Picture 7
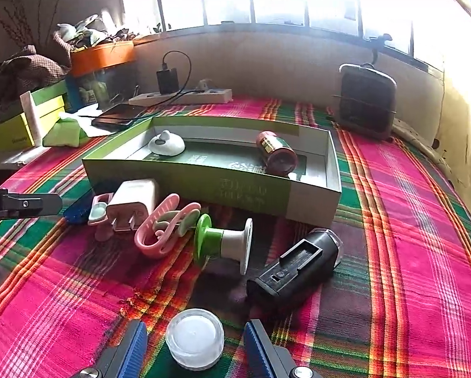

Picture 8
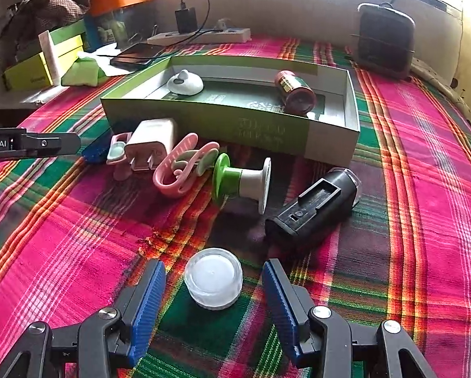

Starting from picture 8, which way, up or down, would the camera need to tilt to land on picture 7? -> up
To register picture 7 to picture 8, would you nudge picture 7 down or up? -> up
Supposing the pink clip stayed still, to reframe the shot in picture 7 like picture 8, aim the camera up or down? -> down
